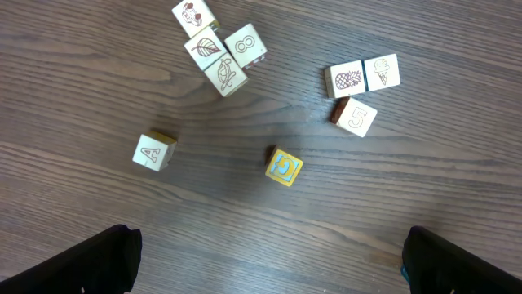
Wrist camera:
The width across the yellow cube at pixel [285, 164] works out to 3.0 cm.
